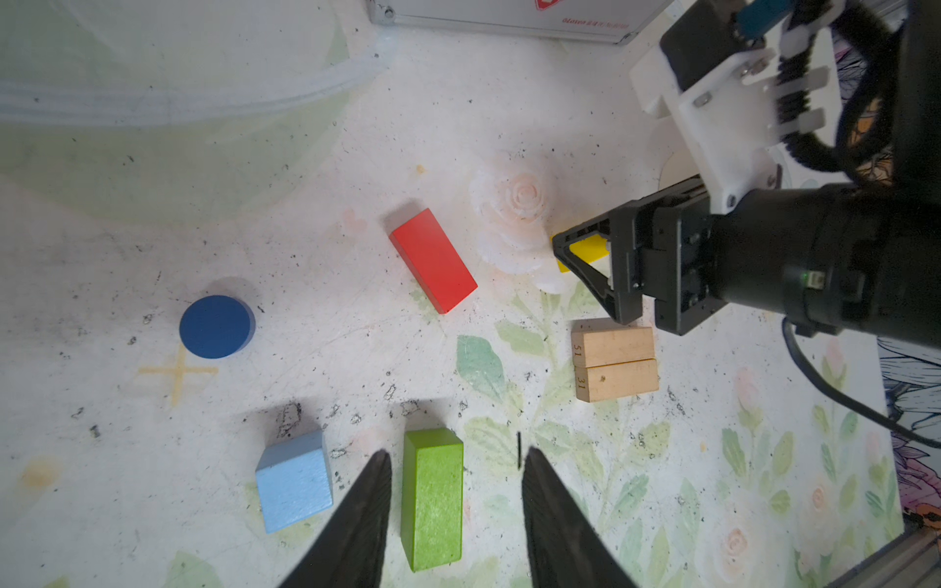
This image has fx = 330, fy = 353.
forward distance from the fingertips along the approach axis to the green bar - 6.2 centimeters
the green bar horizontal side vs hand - left
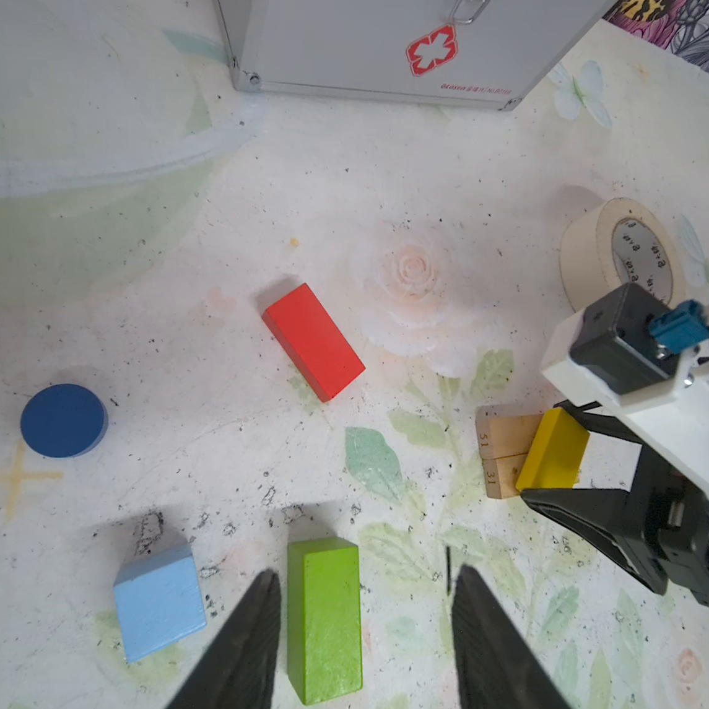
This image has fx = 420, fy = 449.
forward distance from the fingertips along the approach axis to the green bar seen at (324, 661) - 5.3 centimeters
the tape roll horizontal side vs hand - right
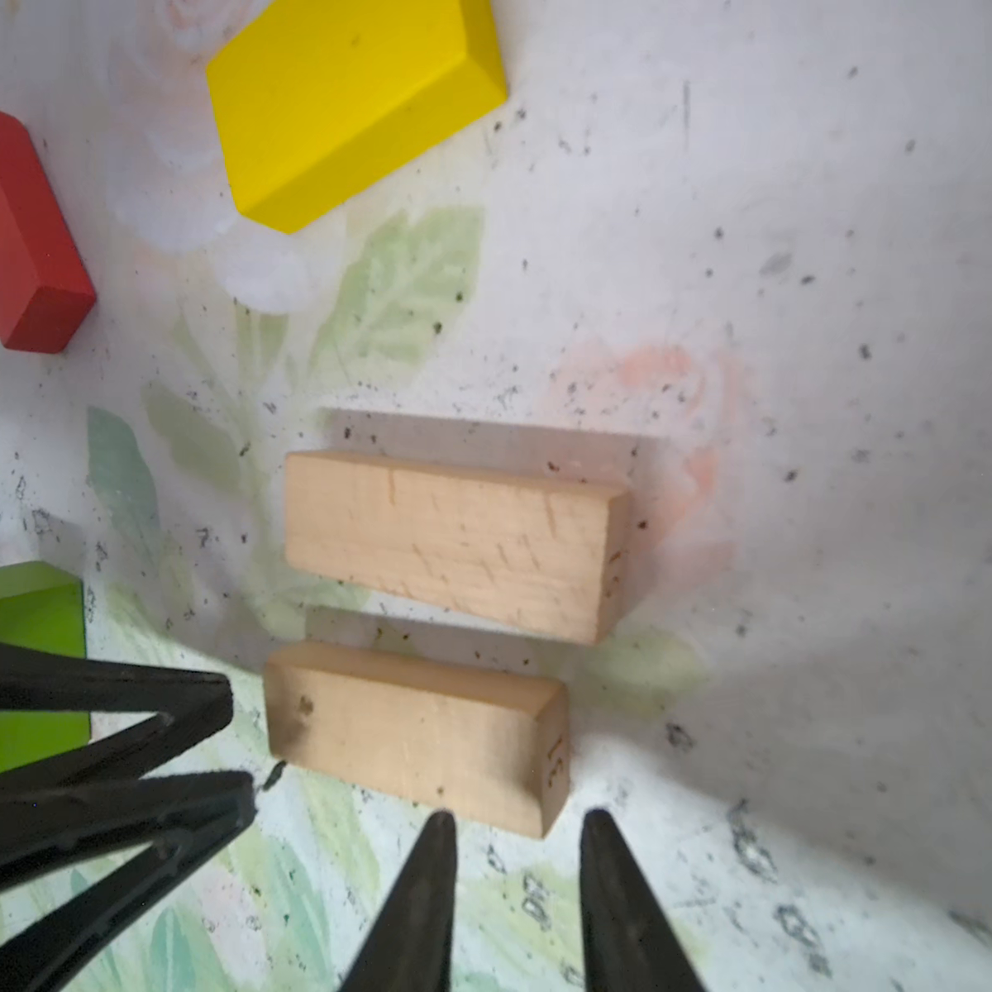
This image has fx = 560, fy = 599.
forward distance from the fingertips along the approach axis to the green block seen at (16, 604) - 8.9 centimeters
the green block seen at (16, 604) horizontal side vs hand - left
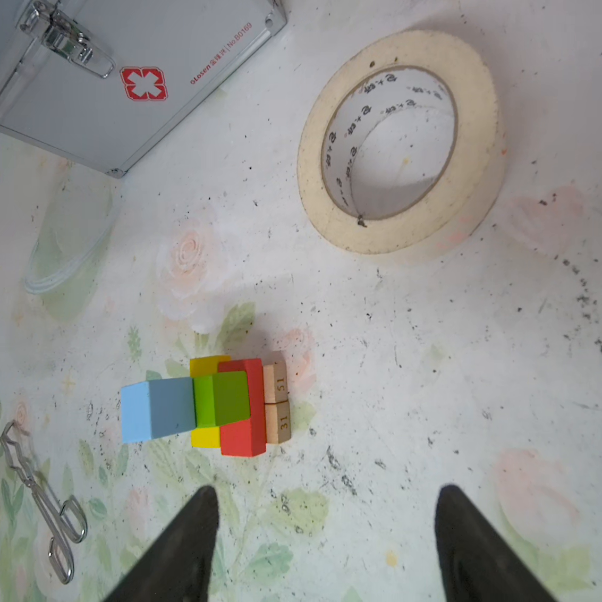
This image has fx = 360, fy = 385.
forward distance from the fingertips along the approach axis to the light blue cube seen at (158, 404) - 9.6 centimeters
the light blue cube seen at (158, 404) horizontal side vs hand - left
